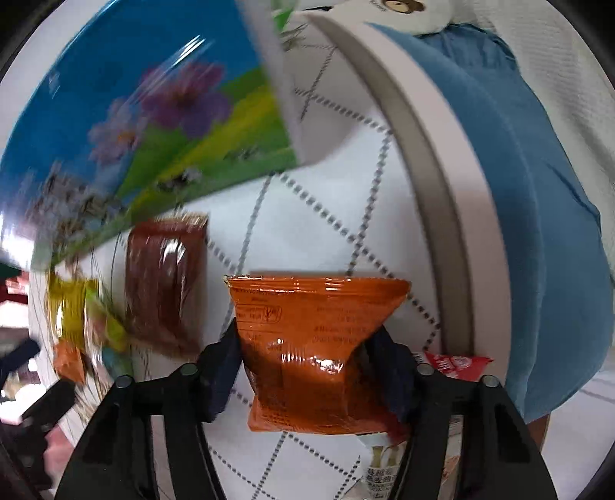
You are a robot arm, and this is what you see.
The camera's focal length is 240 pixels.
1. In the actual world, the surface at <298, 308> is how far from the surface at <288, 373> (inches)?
1.1 inches
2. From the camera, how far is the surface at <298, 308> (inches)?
3.8 inches
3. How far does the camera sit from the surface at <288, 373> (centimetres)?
9.2 centimetres
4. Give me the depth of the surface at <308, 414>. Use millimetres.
89 millimetres
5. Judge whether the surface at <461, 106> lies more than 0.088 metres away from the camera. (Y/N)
Y
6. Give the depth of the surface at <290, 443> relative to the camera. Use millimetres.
134 millimetres
